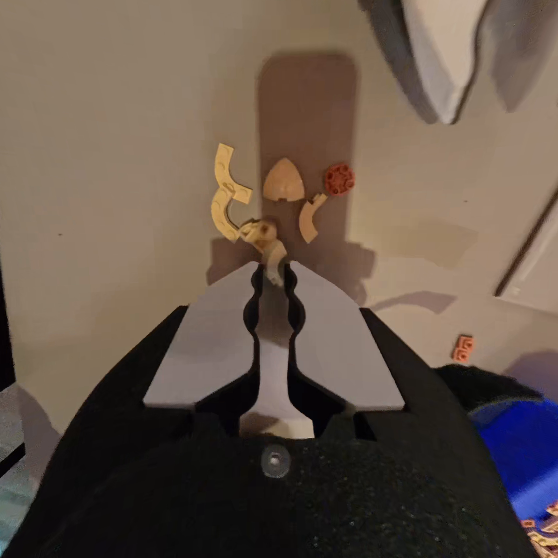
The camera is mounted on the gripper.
The camera's distance to the surface at column 197, row 158 comes out to 5.6 inches.
Seen from the camera, the surface at column 27, row 230 lies at a depth of 6.7 inches.
From where the picture was taken, the surface at column 192, row 201 is about 5.9 inches away.
In the comparison between the surface at column 335, row 159 and the surface at column 0, row 408, the closer to the camera is the surface at column 335, row 159.
The distance between the lens and the surface at column 53, row 146 is 5.9 inches.
The camera sees the surface at column 455, row 209 at a depth of 5.3 inches.
